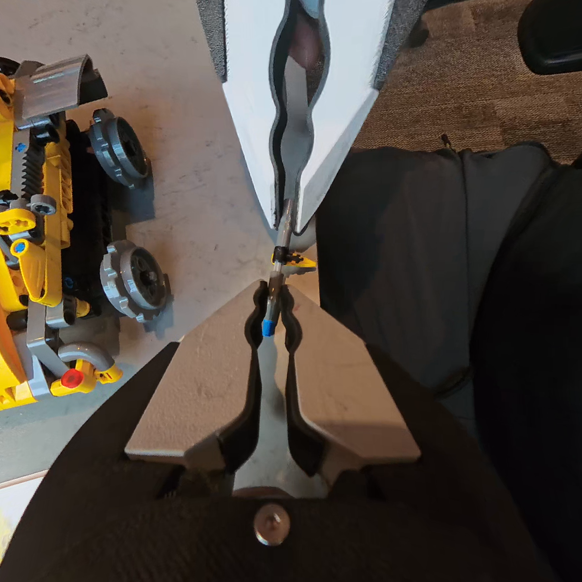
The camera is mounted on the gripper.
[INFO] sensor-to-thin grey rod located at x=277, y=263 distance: 6 inches
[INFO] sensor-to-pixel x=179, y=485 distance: 2 inches
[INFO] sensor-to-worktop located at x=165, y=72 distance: 8 inches
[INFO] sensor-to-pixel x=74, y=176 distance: 6 inches
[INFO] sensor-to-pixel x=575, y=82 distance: 42 inches
